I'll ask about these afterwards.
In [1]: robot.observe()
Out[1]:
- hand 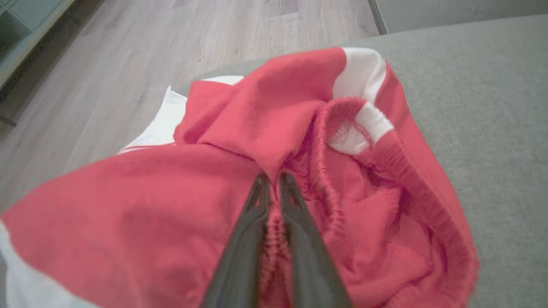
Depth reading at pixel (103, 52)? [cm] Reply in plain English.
That's 116.1 centimetres.
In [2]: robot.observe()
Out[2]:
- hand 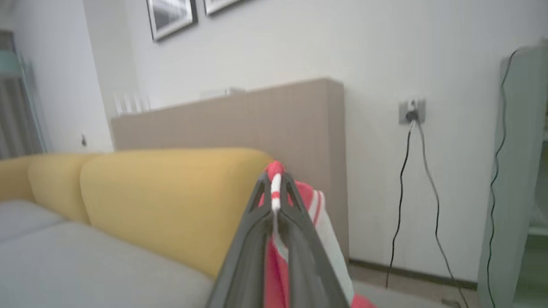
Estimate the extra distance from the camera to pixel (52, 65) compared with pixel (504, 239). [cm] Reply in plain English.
Roughly 114.7 centimetres farther from the camera.
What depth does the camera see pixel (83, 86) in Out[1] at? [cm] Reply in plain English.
Roughly 104.3 centimetres from the viewpoint.
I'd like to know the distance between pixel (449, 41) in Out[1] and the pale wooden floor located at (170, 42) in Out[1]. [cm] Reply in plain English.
My estimate is 117.9 centimetres.
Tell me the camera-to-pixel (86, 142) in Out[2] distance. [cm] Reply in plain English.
Maybe 172.6 centimetres.
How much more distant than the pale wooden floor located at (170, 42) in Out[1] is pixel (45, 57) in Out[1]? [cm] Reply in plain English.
Around 31.9 centimetres, I think.
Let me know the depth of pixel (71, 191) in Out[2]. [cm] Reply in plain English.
Somewhere near 121.3 centimetres.
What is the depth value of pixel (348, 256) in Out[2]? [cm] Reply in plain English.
Roughly 106.2 centimetres.
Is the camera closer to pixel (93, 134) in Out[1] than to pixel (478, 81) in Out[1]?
nope
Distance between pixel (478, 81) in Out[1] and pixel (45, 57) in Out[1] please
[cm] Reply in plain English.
About 221.6 centimetres apart.
